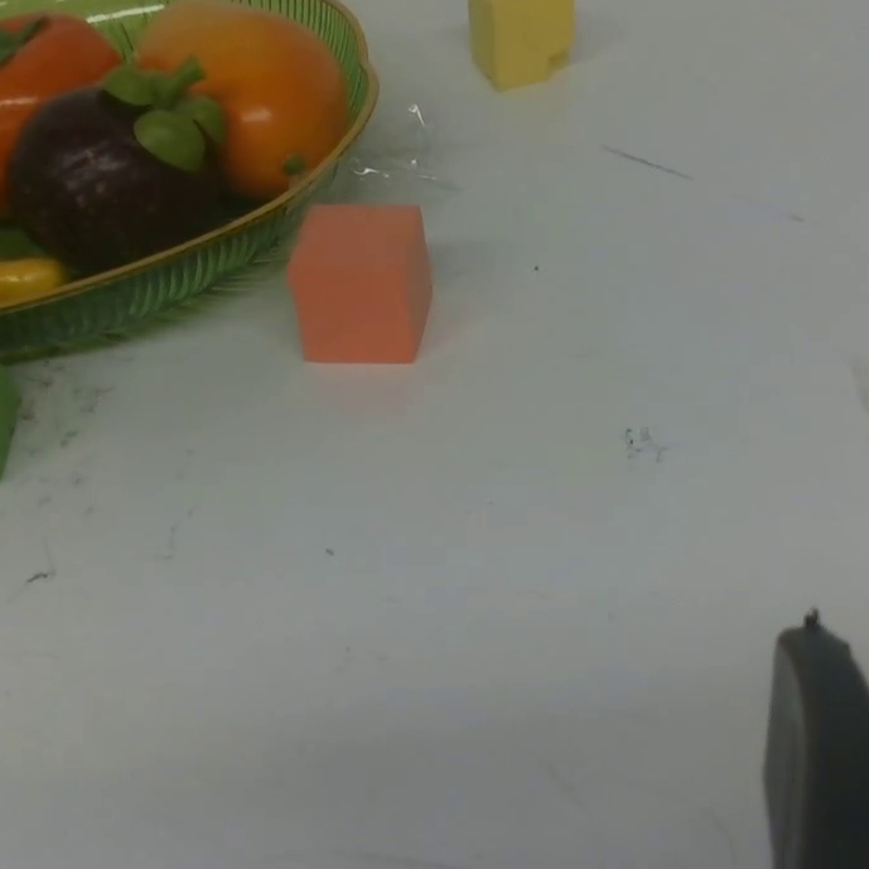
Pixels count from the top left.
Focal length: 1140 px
Q1. Looking at the eggplant seen at 116,154, how wide is it? No need to be exact.
A1. 7 cm

Q2. Work out how far the eggplant seen at 116,154 is from the camera's viewpoint. No need to be exact.
A2. 36 cm

